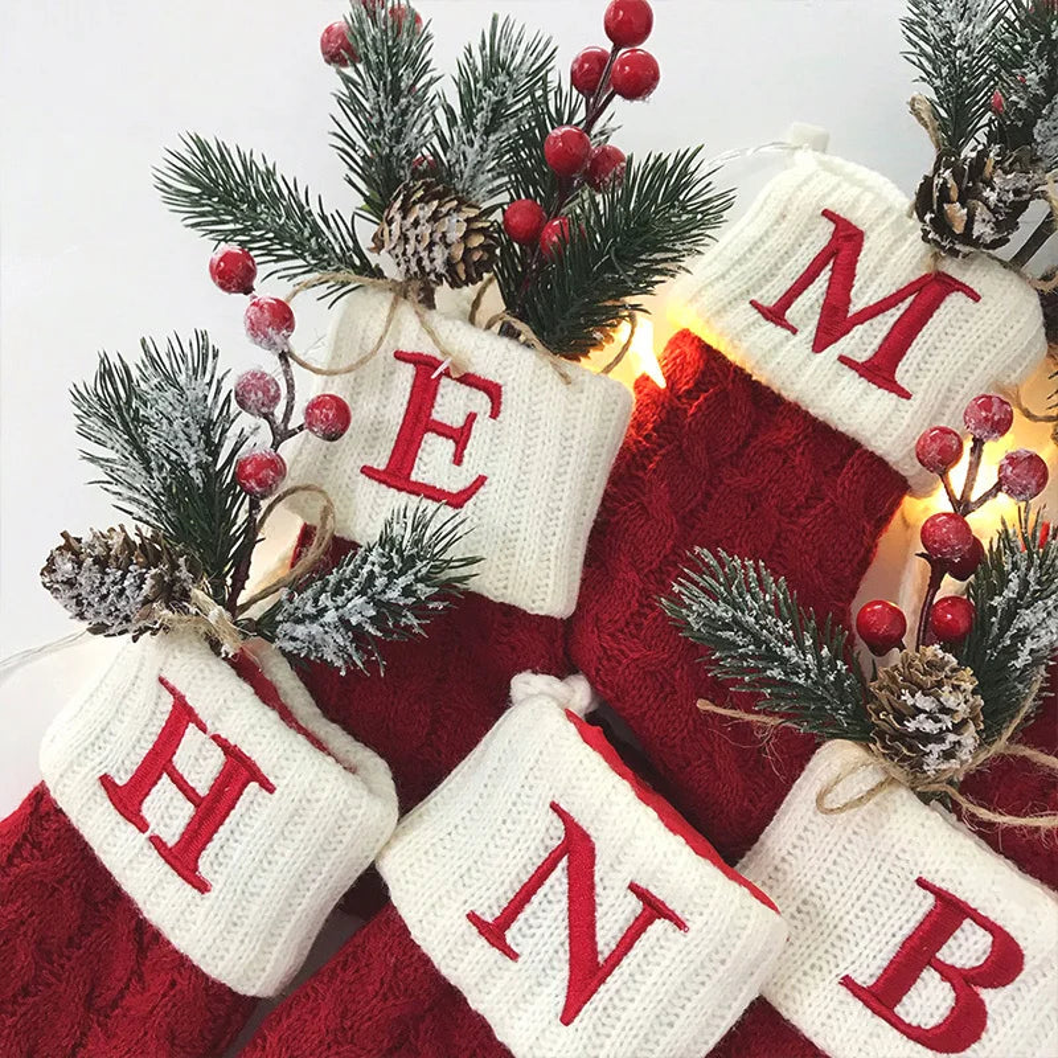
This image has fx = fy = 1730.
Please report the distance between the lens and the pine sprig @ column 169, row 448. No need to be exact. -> 670 millimetres
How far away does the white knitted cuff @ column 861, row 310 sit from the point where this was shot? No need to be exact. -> 719 millimetres
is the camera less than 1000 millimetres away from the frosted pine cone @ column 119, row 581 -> yep
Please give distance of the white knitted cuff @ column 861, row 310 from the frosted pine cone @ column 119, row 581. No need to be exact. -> 320 millimetres
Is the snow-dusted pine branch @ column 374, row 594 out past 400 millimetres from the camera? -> yep
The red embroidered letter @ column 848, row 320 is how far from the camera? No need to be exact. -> 718 millimetres
